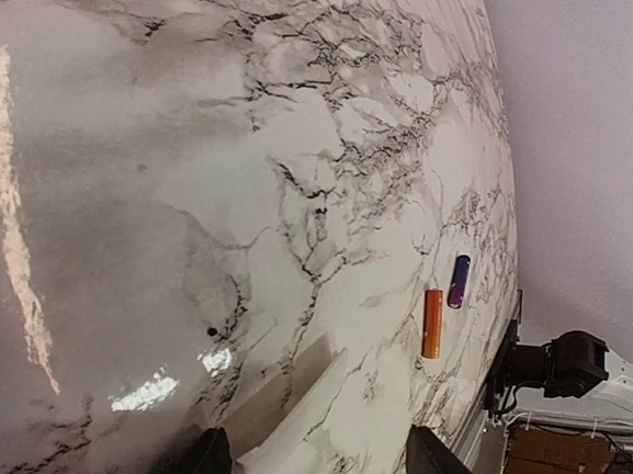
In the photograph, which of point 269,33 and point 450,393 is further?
point 450,393

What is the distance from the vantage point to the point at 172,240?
0.09 meters

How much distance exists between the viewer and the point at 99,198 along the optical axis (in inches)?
2.87

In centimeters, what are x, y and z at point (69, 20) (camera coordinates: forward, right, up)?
(6.3, -5.7, 5.1)

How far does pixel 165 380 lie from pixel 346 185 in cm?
10.1

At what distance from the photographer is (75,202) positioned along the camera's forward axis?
6.8cm

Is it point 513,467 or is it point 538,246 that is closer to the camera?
point 538,246

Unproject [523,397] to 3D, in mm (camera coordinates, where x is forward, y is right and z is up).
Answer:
(668, 454, -345)

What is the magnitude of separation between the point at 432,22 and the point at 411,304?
227 millimetres

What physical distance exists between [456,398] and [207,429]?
0.27 m

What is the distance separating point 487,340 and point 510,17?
1.906ft

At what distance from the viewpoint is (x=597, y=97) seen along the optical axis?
49.2cm

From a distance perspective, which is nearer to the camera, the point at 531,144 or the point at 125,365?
the point at 125,365

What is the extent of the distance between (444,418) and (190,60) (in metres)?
0.30

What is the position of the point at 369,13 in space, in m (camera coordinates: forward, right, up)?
(0.174, 0.028, 0.120)

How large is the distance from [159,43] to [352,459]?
7.19 inches

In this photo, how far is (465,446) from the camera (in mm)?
339

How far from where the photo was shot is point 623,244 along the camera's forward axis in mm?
508

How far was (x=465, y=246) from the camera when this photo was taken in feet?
0.97

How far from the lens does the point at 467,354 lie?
315 mm

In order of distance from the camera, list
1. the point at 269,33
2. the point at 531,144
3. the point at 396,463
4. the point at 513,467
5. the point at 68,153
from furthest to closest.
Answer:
the point at 513,467 > the point at 531,144 > the point at 396,463 > the point at 269,33 > the point at 68,153

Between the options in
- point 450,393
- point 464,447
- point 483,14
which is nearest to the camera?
point 450,393

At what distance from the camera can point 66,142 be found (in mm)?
66
